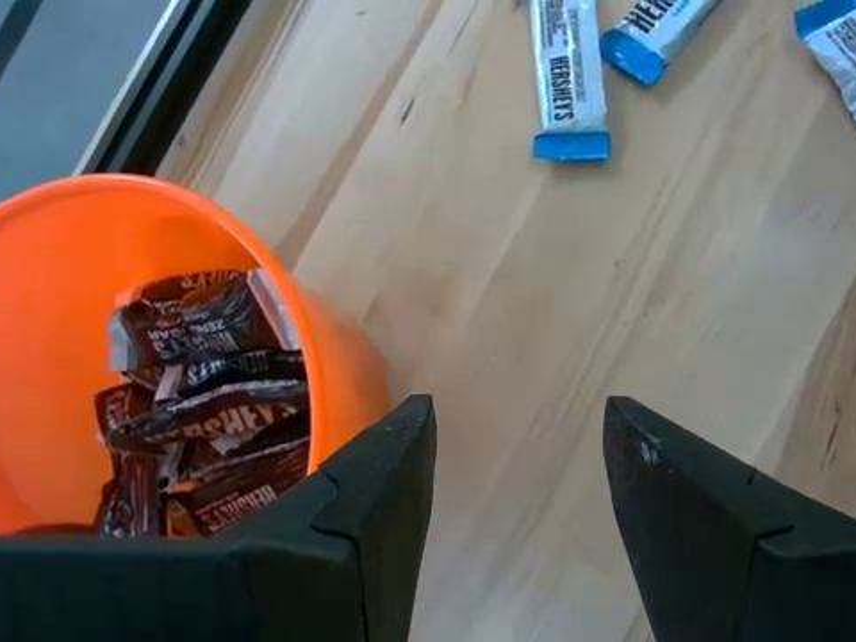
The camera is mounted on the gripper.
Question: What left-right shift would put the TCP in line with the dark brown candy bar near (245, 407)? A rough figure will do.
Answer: 9 cm to the left.

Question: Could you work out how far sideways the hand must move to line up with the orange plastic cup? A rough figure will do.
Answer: 17 cm to the left.

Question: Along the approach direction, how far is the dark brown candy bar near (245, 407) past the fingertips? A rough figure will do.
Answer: About 8 cm.

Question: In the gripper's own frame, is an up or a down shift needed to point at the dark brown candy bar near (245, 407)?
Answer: Down.

